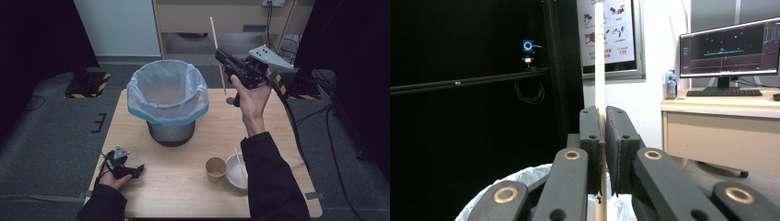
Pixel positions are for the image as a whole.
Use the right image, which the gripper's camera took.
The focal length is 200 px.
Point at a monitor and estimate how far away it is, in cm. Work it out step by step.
Pixel: (726, 47)
Endpoints: (728, 27), (730, 74)
Span in pixels = √((730 − 728)² + (74 − 27)²) = 47 px
True span ≈ 33.1 cm
Distance from the camera = focal length × true span ÷ span in pixels = 200 × 33.1 ÷ 47 = 140.9 cm
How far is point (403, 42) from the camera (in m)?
0.972
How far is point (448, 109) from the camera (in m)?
1.132
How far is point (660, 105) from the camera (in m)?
1.405
